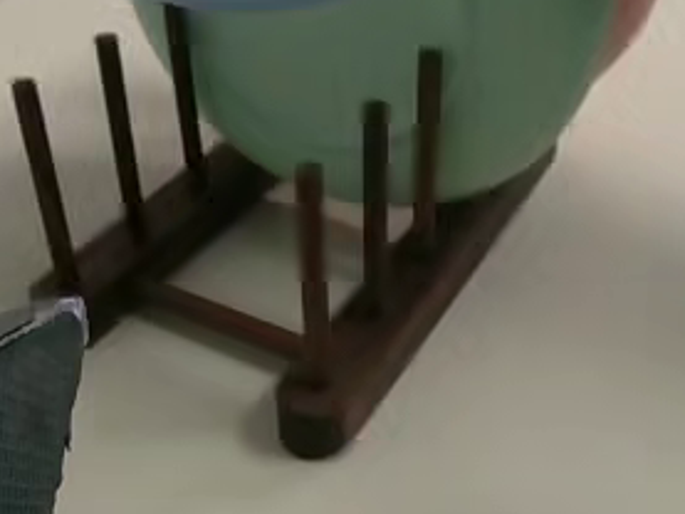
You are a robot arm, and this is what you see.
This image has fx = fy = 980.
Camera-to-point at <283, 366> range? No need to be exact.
Approximately 327 mm.
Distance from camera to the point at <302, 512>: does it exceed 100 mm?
Yes.
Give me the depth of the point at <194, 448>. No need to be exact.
The depth is 297 mm.
